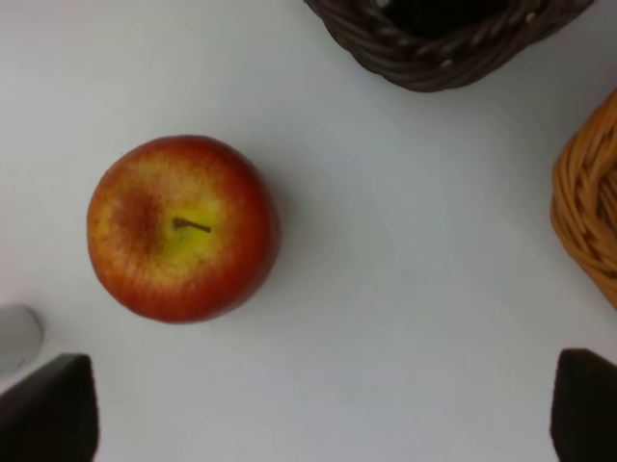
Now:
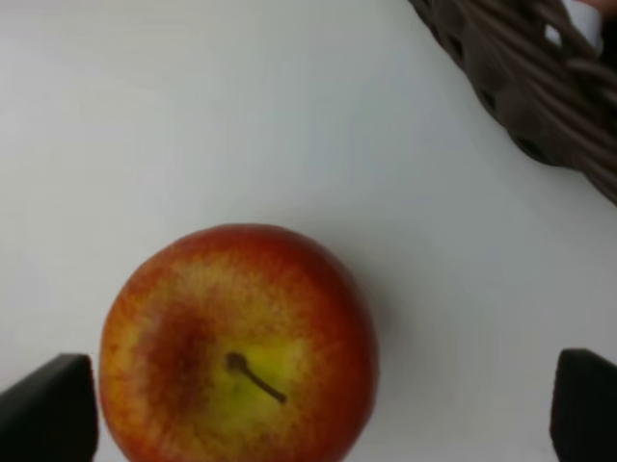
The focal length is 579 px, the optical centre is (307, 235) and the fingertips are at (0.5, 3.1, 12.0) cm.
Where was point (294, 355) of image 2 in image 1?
[214, 210]
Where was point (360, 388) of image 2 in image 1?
[260, 227]
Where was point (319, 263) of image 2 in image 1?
[226, 152]
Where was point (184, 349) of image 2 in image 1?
[143, 217]
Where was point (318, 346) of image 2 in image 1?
[229, 202]
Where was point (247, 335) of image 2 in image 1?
[183, 203]
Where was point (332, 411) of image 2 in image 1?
[242, 240]
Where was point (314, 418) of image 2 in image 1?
[231, 245]
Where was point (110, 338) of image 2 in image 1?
[93, 216]
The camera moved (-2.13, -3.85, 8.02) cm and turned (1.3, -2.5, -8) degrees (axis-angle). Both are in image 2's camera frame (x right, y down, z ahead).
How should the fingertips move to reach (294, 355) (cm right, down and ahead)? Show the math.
In image 1: (214, 210)
Lens distortion: small
With the camera's turn undone = (214, 210) rotated by (-1.3, 2.5, 8) degrees = (243, 212)
Disparity in y = 212 − 355 = -143 px
Pixels from centre = 212 − 235 = -23 px
Depth = (focal length × move down − pixels from centre × move ahead) ÷ disparity = (579 × (-3.85) − (-23) × 8.02) ÷ (-143) = (-2229.15 − (-184.46)) ÷ (-143) = -2044.69 ÷ (-143) = 14.3 cm
Right of the camera = (x − centre x) × depth ÷ focal length = (294 − 307) × 14.3 ÷ 579 = -0.3 cm
Down from the camera = (y − centre y) × depth ÷ focal length = (355 − 235) × 14.3 ÷ 579 = 3.0 cm
Offset = (right, down, depth) − fingertips = (-0.3, 3.0, 14.3) − (0.5, 3.1, 12.0) = (-0.8, -0.1, 2.3) cm
Between the fingers? no
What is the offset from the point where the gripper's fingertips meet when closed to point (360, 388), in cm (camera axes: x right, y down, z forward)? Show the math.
In image 1: (260, 227)
Lens distortion: small
With the camera's turn undone = (260, 227) rotated by (-1.3, 2.5, 8) degrees = (286, 235)
Disparity in y = 235 − 388 = -153 px
Pixels from centre = 235 − 235 = 0 px
Depth = (focal length × move down − pixels from centre × move ahead) ÷ disparity = (579 × (-3.85) − 0 × 8.02) ÷ (-153) = (-2229.15 − 0) ÷ (-153) = -2229.15 ÷ (-153) = 14.6 cm
Right of the camera = (x − centre x) × depth ÷ focal length = (360 − 307) × 14.6 ÷ 579 = 1.3 cm
Down from the camera = (y − centre y) × depth ÷ focal length = (388 − 235) × 14.6 ÷ 579 = 3.9 cm
Offset = (right, down, depth) − fingertips = (1.3, 3.9, 14.6) − (0.5, 3.1, 12.0) = (0.8, 0.8, 2.6) cm
Between the fingers? no
